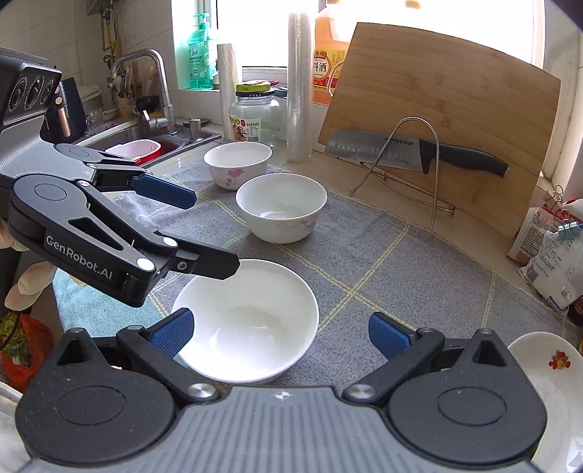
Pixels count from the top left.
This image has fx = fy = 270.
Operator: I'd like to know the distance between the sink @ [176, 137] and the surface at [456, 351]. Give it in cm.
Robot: about 80.9 centimeters
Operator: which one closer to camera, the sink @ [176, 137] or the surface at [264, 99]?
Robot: the surface at [264, 99]
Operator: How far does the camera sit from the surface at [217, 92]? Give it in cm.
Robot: about 68.9 centimeters
